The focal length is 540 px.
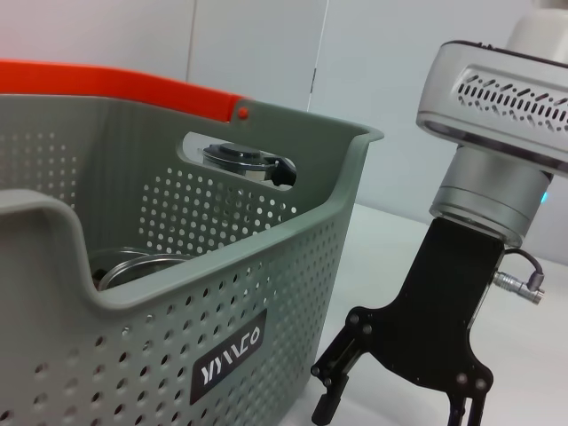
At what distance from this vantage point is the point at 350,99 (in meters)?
0.92

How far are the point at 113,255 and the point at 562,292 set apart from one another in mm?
546

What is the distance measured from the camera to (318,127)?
1.285 feet

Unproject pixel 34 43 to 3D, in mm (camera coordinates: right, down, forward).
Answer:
(-195, -138, 436)

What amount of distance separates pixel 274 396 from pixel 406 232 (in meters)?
0.55

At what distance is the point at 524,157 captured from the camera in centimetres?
25.9

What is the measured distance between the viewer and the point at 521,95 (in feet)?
0.83

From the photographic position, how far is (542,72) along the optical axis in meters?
0.25

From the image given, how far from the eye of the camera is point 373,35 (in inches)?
34.68

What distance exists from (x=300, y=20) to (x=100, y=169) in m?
0.50

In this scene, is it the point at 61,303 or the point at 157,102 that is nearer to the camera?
the point at 61,303

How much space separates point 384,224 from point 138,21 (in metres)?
0.47

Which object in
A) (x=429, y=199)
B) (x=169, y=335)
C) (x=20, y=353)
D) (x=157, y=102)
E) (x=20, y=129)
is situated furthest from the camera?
(x=429, y=199)

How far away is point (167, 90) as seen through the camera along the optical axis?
44.7cm

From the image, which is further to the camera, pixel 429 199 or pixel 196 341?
pixel 429 199

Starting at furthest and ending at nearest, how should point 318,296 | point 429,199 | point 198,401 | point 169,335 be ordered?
point 429,199
point 318,296
point 198,401
point 169,335

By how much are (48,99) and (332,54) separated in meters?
0.60

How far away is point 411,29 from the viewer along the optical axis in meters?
0.85

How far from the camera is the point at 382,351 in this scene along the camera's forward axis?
0.31 m

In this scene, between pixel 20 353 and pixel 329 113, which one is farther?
pixel 329 113

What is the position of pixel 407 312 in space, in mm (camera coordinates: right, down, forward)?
(72, 53, 301)

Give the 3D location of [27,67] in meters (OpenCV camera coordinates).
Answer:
(-0.178, -0.106, 0.388)

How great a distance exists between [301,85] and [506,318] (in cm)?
51.2
